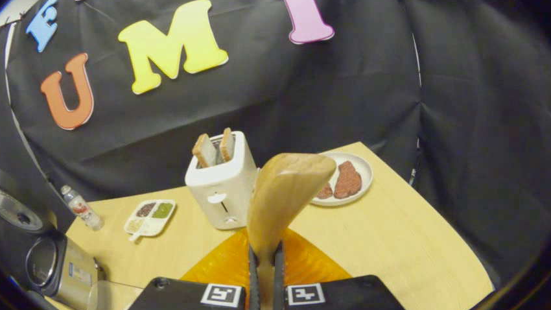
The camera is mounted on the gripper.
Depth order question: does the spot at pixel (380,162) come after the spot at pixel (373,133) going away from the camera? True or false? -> false
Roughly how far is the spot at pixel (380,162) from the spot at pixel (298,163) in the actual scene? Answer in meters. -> 0.502 m
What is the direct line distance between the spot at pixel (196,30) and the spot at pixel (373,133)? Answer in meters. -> 0.793 m
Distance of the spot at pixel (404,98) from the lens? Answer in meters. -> 0.719 m
